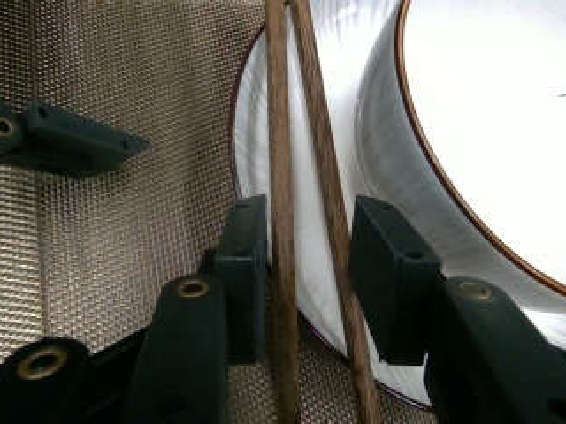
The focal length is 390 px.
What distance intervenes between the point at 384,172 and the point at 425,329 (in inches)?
1.79

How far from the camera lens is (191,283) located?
7.1 centimetres

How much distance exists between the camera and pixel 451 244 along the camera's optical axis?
0.10 m

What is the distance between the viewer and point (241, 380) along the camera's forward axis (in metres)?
0.13

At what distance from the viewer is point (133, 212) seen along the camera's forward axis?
0.14 meters

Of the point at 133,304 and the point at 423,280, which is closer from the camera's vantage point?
the point at 423,280

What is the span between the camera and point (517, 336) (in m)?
0.06

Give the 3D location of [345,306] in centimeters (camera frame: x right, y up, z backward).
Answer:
(1.6, -2.5, -10.1)

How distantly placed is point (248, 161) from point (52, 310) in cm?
8.2

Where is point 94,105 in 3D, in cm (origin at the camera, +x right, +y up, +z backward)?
(-7.4, 4.2, -14.9)

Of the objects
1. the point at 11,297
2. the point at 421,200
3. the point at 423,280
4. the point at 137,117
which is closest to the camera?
the point at 423,280

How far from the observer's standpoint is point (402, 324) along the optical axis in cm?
7.5

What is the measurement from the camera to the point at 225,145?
15.8 cm

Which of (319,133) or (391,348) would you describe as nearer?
(391,348)

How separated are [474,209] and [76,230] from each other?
125mm

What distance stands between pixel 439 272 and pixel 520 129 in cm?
9.4

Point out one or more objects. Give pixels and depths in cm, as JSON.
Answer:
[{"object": "white bowl", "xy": [519, 133], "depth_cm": 13.6}, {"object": "white plate", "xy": [306, 193], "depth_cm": 13.3}]

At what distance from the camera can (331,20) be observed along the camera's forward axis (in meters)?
0.16
